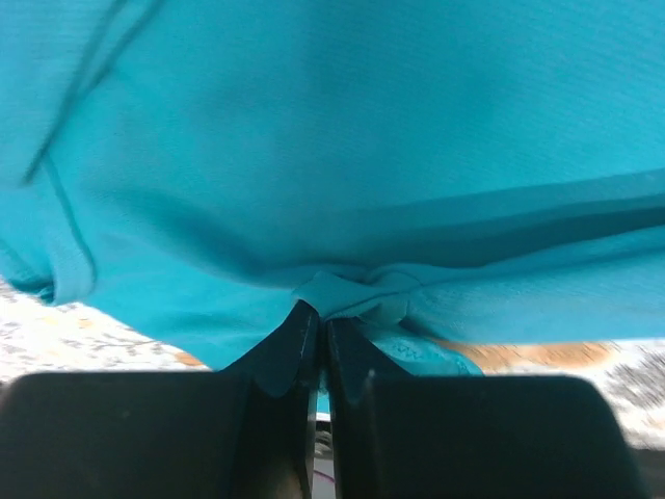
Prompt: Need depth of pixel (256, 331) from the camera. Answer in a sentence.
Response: Pixel (256, 331) has a depth from the camera of 179 millimeters.

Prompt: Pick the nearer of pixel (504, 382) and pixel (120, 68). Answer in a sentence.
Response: Looking at pixel (504, 382) and pixel (120, 68), what sits nearer the lens is pixel (504, 382).

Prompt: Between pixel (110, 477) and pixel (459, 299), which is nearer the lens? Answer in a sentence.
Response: Measured from the camera, the closer of pixel (459, 299) and pixel (110, 477) is pixel (110, 477).

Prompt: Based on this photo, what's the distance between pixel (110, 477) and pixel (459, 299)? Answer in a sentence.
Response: The actual distance between pixel (110, 477) and pixel (459, 299) is close to 122 millimeters.

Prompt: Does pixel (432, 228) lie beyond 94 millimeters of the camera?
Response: yes

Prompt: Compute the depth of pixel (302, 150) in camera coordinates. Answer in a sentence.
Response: Pixel (302, 150) lies at roughly 118 millimeters from the camera.

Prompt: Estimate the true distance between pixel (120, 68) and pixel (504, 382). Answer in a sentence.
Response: A straight line from pixel (120, 68) to pixel (504, 382) would be 121 millimeters long.

